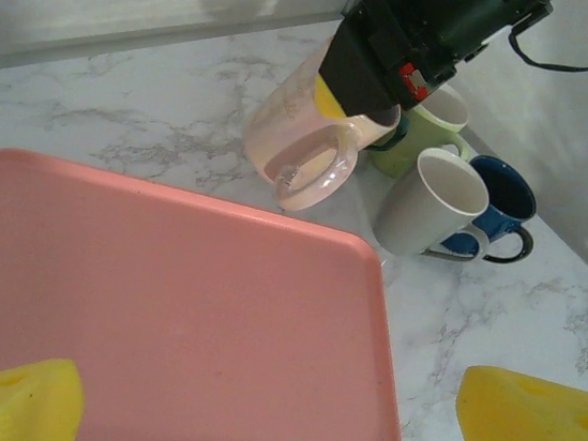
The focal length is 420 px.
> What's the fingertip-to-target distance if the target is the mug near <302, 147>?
26.8 centimetres
